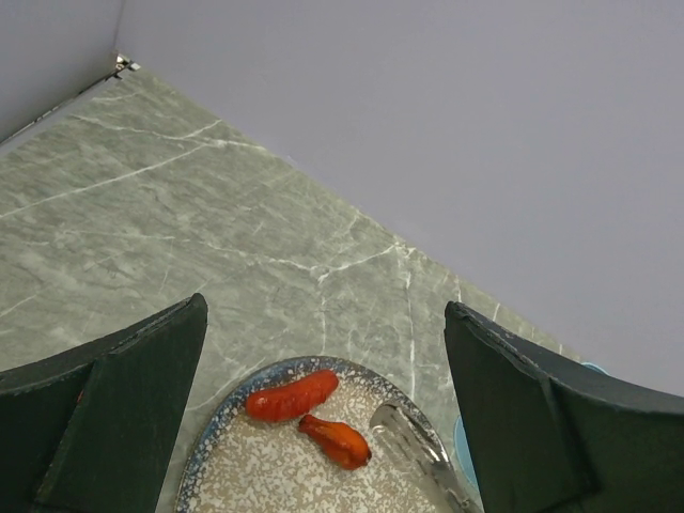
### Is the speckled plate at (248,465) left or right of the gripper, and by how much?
Left: 67 mm.

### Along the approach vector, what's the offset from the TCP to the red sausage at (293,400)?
51 mm.

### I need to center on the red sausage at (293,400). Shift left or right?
Left.

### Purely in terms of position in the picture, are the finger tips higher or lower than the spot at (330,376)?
Higher.

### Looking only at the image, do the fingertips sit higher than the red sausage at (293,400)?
Yes.

